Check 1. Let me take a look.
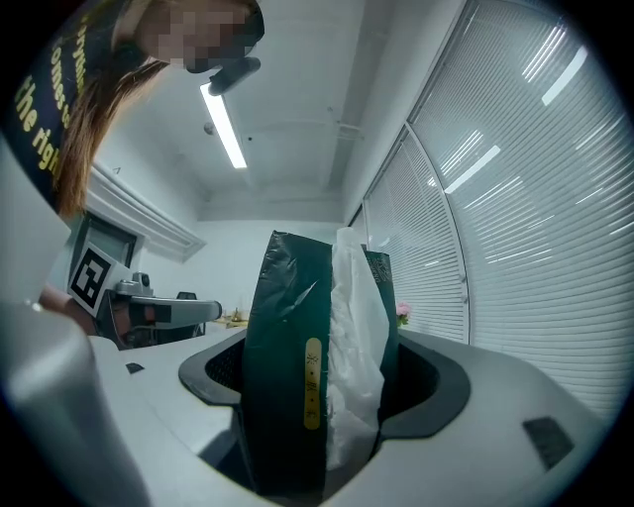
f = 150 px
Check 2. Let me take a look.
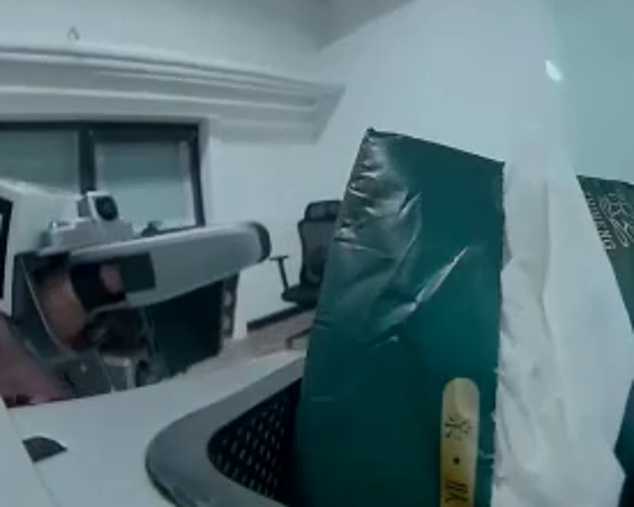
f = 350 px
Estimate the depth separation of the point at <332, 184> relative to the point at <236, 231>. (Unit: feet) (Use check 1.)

around 1.5 feet

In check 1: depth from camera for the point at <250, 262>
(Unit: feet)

around 8.4 feet

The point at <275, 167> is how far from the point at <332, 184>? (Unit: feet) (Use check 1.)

around 4.2 feet

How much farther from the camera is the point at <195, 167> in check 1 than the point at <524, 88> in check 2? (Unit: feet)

2.0 feet

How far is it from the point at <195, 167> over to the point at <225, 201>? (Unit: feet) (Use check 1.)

around 3.1 feet

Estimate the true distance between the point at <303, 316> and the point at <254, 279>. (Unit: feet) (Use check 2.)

around 2.0 feet

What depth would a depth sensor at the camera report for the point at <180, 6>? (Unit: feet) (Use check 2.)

around 8.2 feet

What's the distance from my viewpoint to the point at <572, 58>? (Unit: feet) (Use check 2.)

around 4.2 feet

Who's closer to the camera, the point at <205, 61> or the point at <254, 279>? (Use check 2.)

the point at <205, 61>

